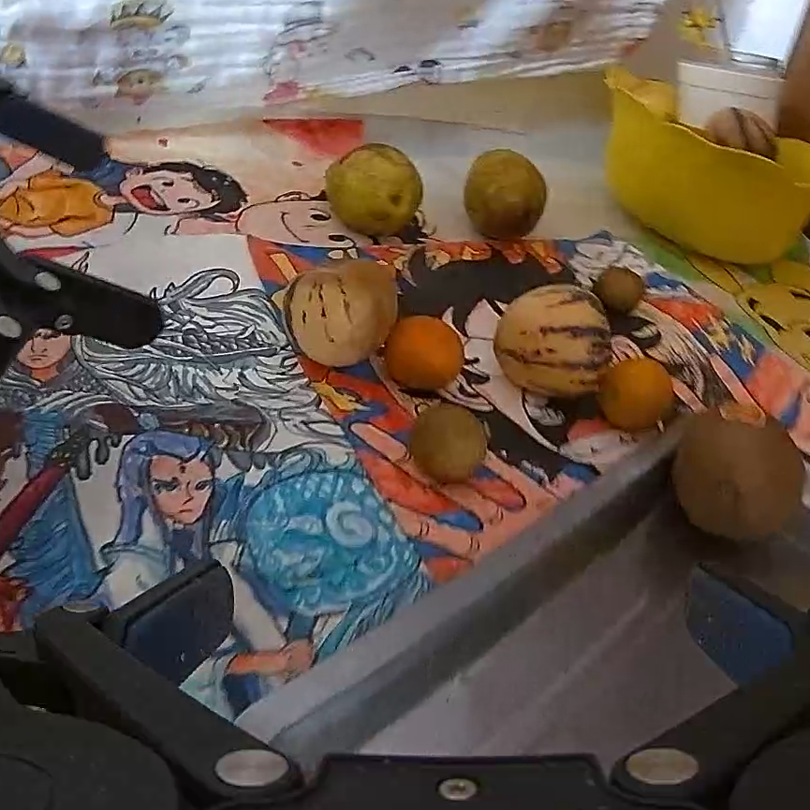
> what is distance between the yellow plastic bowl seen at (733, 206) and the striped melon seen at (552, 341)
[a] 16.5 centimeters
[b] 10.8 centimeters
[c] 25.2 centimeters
c
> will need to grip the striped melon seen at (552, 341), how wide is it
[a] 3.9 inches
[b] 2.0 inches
b
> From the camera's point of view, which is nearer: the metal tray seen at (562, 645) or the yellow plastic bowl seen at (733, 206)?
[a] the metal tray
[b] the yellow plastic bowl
a
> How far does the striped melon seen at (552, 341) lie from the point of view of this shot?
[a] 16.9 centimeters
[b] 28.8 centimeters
b
